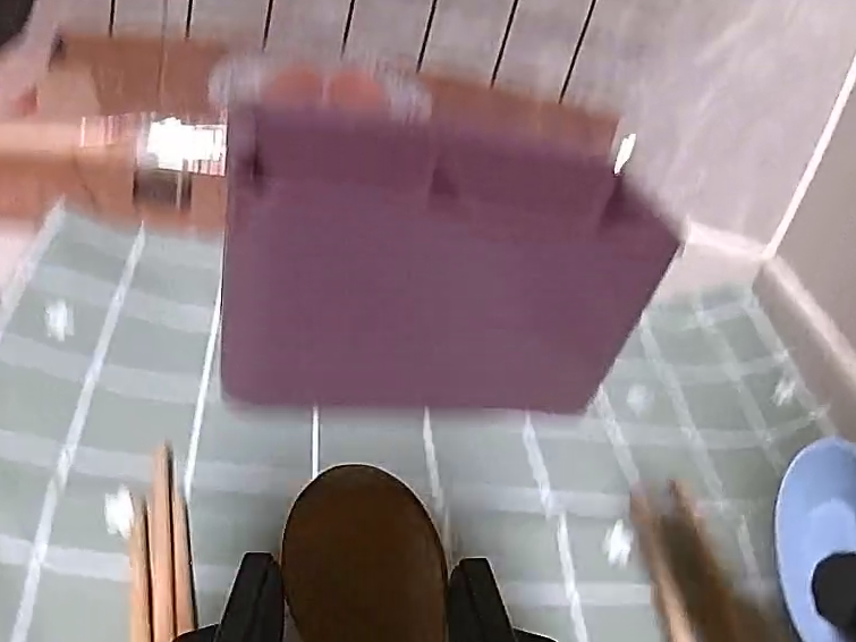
**Question:** If the brown wooden spoon at (362, 549) is struck on the side facing toward the blue spoon at (835, 504), which way does it get knocked from the camera's view, right or left?
**Answer:** left

**Question:** A hand reaching in from which edge of the photo is less likely to knock the blue spoon at (835, 504), left or right?
**Answer:** left

